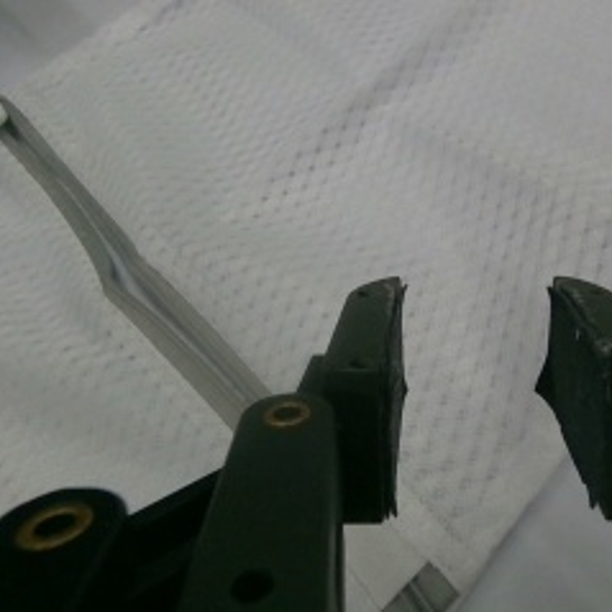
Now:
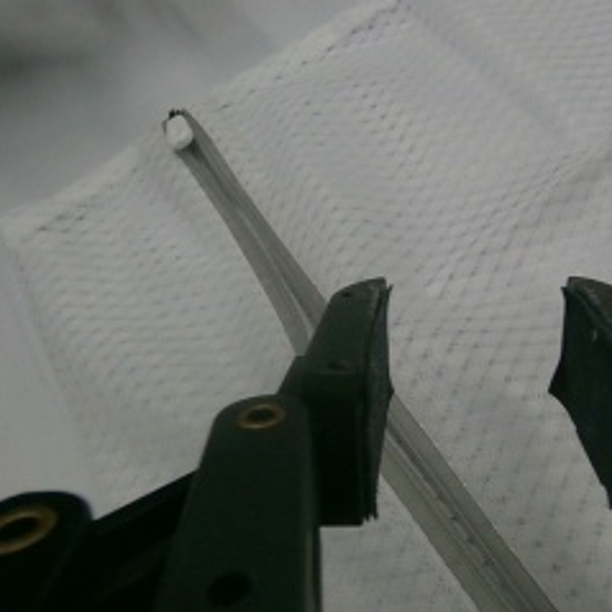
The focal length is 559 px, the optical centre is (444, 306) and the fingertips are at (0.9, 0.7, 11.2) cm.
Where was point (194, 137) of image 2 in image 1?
[8, 117]
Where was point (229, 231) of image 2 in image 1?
[48, 197]
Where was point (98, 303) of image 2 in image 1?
out of view
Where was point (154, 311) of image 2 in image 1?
out of view
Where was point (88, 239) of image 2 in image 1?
out of view
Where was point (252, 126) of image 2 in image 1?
[68, 103]
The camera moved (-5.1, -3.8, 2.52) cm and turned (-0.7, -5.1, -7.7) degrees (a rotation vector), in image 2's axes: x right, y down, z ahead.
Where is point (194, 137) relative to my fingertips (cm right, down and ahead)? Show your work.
Same point in image 1: (8, 117)
Lens distortion: small
With the camera's turn undone = (8, 117) rotated by (0.7, 5.1, 7.7) degrees = (108, 70)
Disparity in x = 108 − 194 = -86 px
Pixels from centre = 108 − 444 = -336 px
Depth = (focal length × move right − pixels from centre × move ahead) / disparity = (559 × (-5.1) − (-336) × 2.52) / (-86) = (-2850.9 − (-846.72)) / (-86) = -2004.18 / (-86) = 23.3 cm
Right of the camera = (x − centre x) × depth / focal length = (194 − 444) × 23.3 / 559 = -10.4 cm
Down from the camera = (y − centre y) × depth / focal length = (137 − 306) × 23.3 / 559 = -7.0 cm
From the fingertips = (right, down, depth) − fingertips = (-10.4, -7.0, 23.3) − (0.9, 0.7, 11.2) = (-11.3, -7.7, 12.1) cm
Between the fingers? no
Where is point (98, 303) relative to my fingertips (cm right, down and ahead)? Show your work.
Same point in image 1: out of view, so can't triangulate
Depth by eye ≈ 20.5 cm
Right of the camera = (x − centre x) × depth / focal length = (98 − 444) × 20.5 / 559 = -12.7 cm
Down from the camera = (y − centre y) × depth / focal length = (303 − 306) × 20.5 / 559 = -0.1 cm
From the fingertips = (right, down, depth) − fingertips = (-12.7, -0.1, 20.5) − (0.9, 0.7, 11.2) = (-13.6, -0.8, 9.3) cm
Between the fingers? no
